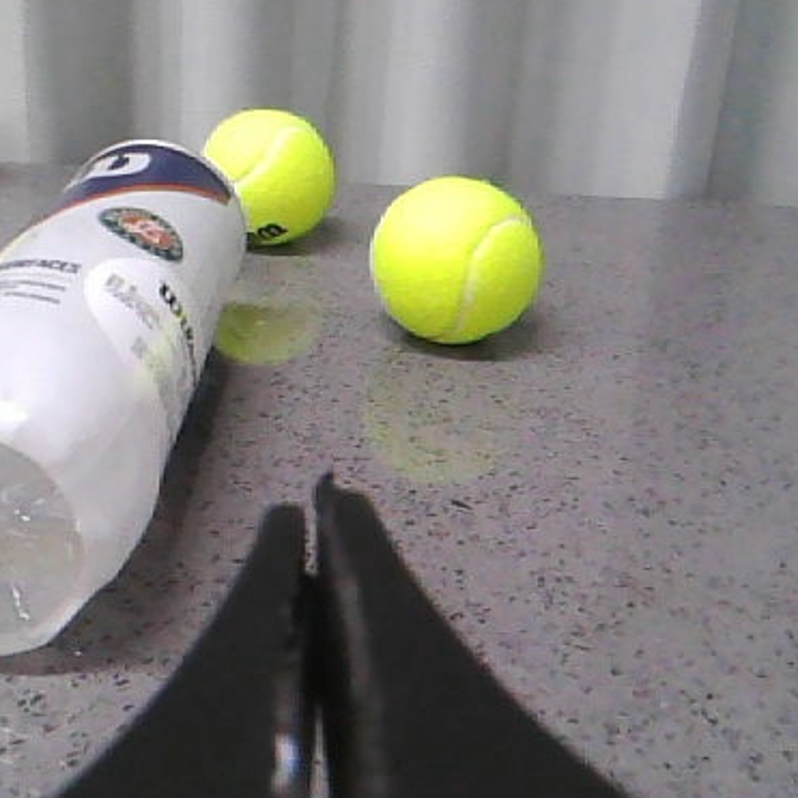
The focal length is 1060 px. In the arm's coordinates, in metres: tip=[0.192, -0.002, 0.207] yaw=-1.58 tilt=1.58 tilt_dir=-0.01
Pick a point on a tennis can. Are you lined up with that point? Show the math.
Tennis can: pixel (37, 420)
Going straight down, the gripper lands: below the image
Gap right in the image ≈ -0.058 m
Gap up in the image ≈ 0.102 m
Image right, in the arm's axes = (cos(yaw), sin(yaw)) = (cos(-1.58), sin(-1.58)) = (-0.009, -1.000)
Image up, in the arm's axes = (-sin(yaw), cos(yaw)) = (1.000, -0.009)
Move = gap right × image right + gap up × image up = -0.058 × (-0.009, -1.000) + 0.102 × (1.000, -0.009) = (0.103, 0.057) m
Target = tip + move = (0.192, -0.002) + (0.103, 0.057) = (0.295, 0.055) m
Distance to move = √(0.103² + 0.057²) = 0.118 m
Lined up (within 0.02 m)? 0.118 ≥ 0.02, so no
